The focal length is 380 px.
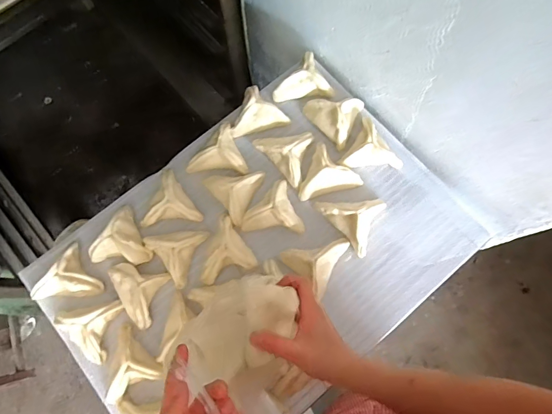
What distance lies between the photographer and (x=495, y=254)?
1.335 metres

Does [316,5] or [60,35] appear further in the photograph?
[60,35]

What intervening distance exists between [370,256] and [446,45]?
35.3 centimetres

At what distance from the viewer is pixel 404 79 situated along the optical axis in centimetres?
65.1

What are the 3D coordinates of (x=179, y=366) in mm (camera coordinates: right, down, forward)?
(-96, 159, 381)

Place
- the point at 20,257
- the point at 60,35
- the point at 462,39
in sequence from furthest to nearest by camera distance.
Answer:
the point at 60,35, the point at 20,257, the point at 462,39

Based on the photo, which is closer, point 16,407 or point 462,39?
point 462,39

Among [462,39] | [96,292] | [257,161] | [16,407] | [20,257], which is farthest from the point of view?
[16,407]

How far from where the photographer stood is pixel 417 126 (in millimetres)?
708

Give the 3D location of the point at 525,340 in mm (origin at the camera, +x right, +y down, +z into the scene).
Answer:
(846, 454, 1299)

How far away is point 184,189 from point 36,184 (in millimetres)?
1112

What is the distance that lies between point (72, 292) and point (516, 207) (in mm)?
762

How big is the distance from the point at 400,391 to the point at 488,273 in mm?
1119

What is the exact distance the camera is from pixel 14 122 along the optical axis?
1.535m

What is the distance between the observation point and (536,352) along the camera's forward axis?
1296 mm

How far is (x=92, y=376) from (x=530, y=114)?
2.516 ft

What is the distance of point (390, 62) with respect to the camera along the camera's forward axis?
645mm

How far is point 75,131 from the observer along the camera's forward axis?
1.546 metres

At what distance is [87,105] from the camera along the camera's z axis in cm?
155.3

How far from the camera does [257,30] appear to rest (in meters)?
0.955

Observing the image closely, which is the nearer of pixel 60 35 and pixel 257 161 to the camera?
pixel 257 161

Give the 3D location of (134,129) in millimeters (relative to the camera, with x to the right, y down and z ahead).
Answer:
(-557, -307, 1511)

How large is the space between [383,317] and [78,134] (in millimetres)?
1407
